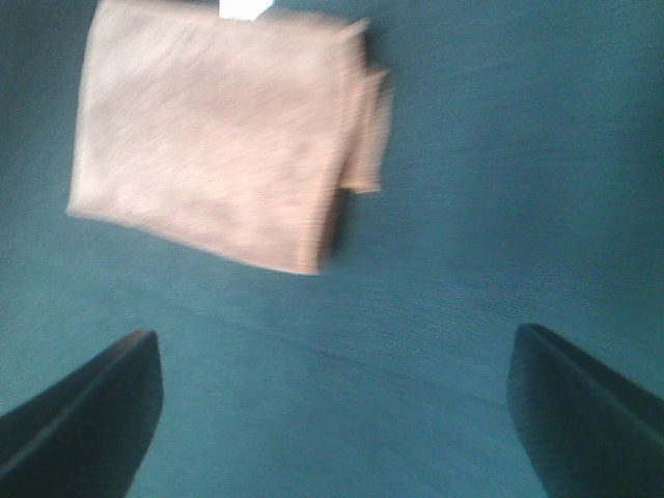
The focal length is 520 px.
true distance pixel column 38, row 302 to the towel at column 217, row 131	181 millimeters
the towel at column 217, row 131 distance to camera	308 millimeters
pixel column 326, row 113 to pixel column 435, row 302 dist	122 millimeters
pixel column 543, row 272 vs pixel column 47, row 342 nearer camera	Pixel column 543, row 272
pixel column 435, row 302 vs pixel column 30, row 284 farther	Pixel column 30, row 284
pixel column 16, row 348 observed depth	370 millimeters
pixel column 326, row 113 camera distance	292 millimeters
